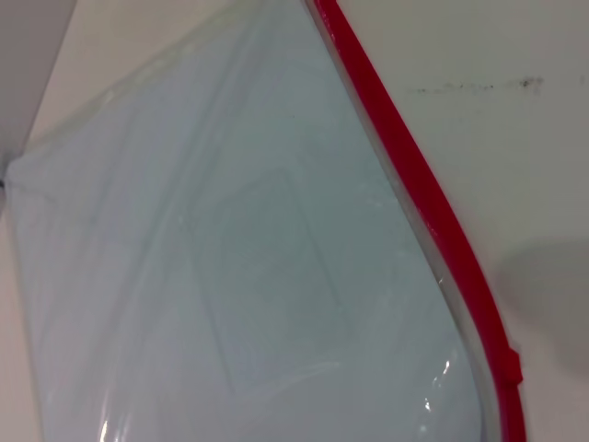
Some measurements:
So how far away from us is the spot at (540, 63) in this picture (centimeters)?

23.8 cm

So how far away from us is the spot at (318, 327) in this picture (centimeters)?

25.7 cm

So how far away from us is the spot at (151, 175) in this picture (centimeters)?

32.5 cm

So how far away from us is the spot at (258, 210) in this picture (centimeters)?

28.6 cm

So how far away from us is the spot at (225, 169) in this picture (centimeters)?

30.2 cm

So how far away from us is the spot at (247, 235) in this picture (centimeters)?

28.6 cm

